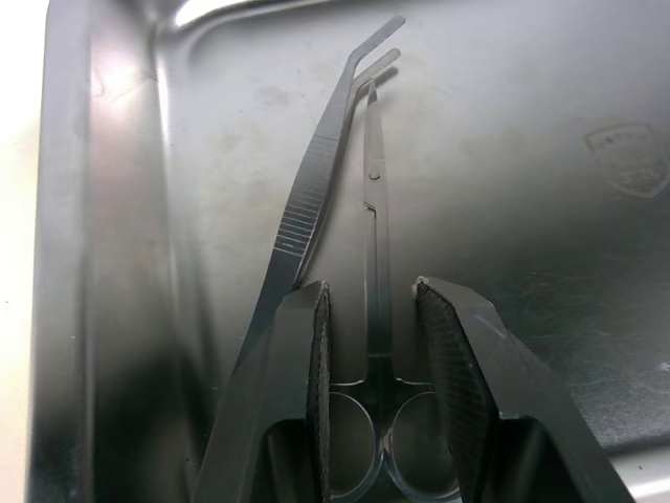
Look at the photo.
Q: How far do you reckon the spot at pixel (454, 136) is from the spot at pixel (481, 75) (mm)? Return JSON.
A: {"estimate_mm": 25}
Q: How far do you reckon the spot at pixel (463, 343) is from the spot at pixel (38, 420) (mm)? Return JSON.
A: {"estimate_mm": 77}
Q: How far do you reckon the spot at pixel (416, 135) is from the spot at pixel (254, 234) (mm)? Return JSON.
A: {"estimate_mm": 55}
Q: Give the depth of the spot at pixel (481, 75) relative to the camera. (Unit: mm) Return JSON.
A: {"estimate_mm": 130}
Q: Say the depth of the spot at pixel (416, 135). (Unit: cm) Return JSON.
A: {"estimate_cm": 12.3}
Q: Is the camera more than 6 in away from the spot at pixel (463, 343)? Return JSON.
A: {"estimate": false}
